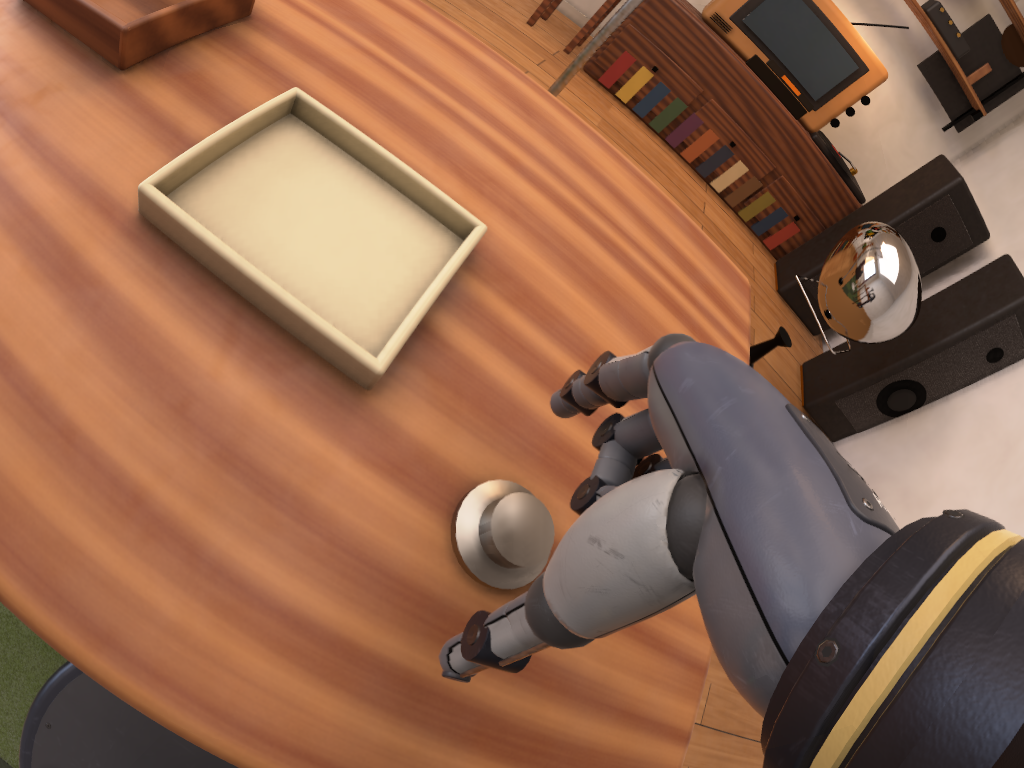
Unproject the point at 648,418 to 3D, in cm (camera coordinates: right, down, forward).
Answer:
(4.6, 1.2, 16.5)

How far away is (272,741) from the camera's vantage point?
5.97 inches

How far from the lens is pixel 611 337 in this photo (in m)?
0.357

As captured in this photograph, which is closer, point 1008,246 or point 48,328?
point 48,328

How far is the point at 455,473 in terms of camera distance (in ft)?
0.816

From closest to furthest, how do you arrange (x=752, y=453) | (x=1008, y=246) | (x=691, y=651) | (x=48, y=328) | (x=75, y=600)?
(x=752, y=453) < (x=75, y=600) < (x=48, y=328) < (x=691, y=651) < (x=1008, y=246)

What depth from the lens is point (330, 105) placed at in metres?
0.299

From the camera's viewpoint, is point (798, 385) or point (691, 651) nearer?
point (691, 651)

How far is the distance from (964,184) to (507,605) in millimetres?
2998

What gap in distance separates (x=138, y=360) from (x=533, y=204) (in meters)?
0.292

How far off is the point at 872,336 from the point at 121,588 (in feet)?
6.523

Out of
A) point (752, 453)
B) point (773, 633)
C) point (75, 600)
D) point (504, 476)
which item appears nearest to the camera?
point (773, 633)

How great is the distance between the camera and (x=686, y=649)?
0.284m

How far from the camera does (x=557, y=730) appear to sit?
0.716 ft

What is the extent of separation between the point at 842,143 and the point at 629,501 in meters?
3.965

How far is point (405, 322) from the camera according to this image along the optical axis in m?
0.241

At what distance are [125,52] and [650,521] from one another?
1.239 ft

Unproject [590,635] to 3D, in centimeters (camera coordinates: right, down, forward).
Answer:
(1.9, 6.0, 10.9)

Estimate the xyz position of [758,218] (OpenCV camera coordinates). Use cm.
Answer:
(152.6, -102.5, 275.3)

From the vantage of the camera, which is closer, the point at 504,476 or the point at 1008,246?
the point at 504,476

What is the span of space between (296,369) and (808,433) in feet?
0.690

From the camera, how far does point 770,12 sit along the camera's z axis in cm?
187.4

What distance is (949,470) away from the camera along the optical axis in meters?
1.635
